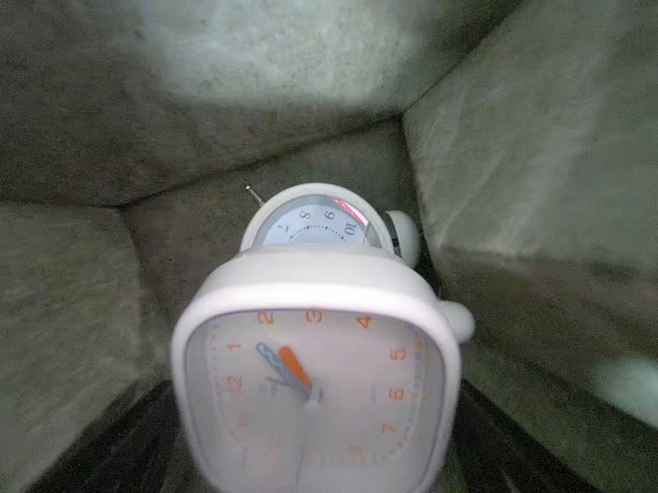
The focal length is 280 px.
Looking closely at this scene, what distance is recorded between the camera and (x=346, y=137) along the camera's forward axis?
0.192 metres

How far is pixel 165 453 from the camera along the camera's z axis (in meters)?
0.086

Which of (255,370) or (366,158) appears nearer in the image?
(255,370)

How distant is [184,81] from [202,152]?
5.3 cm

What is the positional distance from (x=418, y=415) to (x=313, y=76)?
11.7cm

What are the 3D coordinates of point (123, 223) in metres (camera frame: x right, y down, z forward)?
(-0.141, -0.015, 0.181)

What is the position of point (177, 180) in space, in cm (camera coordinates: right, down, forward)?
(-9.4, -3.8, 16.4)

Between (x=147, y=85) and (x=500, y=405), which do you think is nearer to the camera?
(x=147, y=85)

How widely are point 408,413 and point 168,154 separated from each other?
0.145m

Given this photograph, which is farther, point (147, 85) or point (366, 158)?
point (366, 158)

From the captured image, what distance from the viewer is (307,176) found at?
0.188 metres

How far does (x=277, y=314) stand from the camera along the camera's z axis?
80 millimetres

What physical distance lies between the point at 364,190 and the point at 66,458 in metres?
0.194

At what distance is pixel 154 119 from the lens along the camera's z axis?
0.343 feet

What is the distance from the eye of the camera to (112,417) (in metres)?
0.130

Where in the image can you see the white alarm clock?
[320, 426]

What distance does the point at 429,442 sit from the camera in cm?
8.1

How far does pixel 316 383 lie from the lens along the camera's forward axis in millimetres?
86
